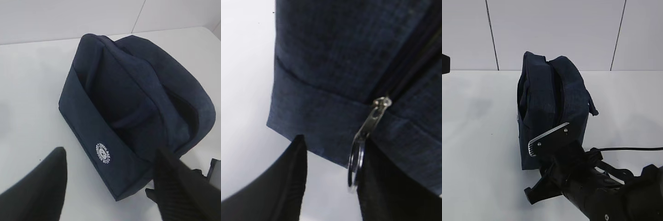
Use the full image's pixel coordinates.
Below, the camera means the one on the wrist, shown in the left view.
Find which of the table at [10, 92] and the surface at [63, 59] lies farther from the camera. surface at [63, 59]
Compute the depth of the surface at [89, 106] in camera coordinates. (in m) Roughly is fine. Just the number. 0.33
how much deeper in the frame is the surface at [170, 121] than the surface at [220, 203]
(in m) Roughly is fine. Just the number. 0.19
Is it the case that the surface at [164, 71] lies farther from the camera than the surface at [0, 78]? no
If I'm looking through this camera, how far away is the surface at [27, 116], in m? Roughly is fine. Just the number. 0.43
